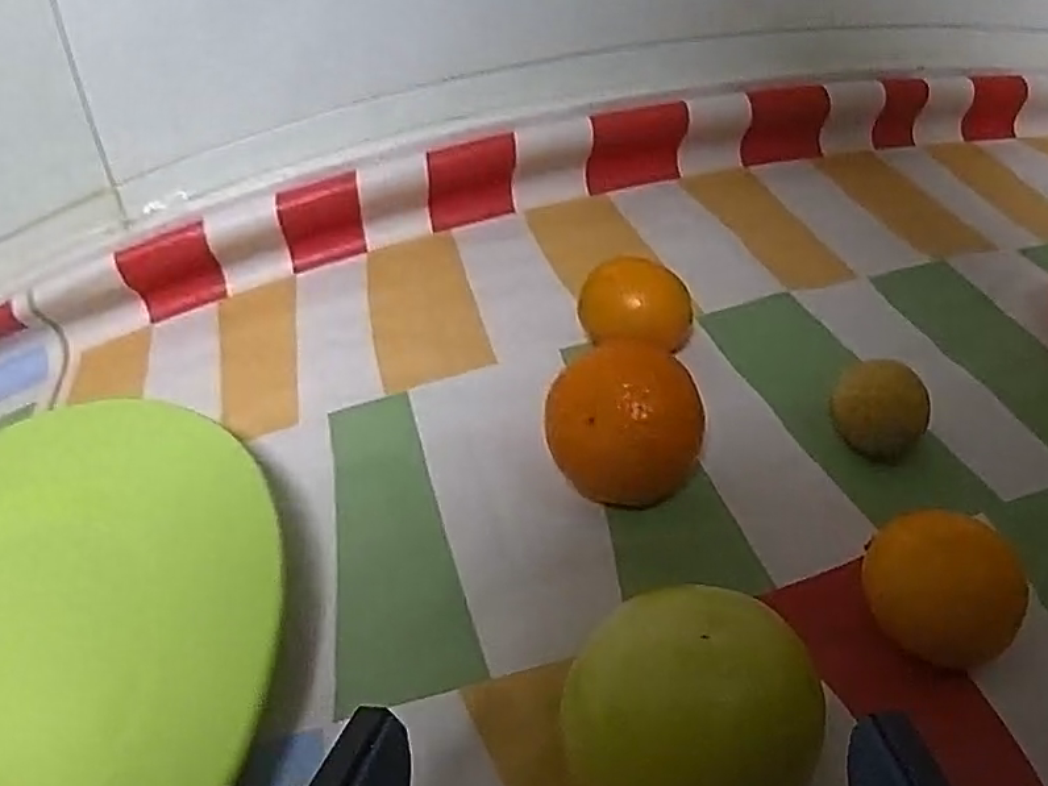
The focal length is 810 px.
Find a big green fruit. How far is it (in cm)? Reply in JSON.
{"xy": [691, 720], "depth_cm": 12.4}
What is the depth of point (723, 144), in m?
0.34
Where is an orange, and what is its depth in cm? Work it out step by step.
Location: (619, 411)
Edge pixels: (624, 341), (624, 506)
Size in pixels = 506 − 341 = 165 px
Actual size ≈ 4.0 cm
Depth = focal length × actual size / size in pixels = 810 × 4.0 / 165 = 19.6 cm
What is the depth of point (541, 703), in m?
0.17
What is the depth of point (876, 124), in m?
0.35
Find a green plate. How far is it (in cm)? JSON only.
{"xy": [19, 697], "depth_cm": 16.8}
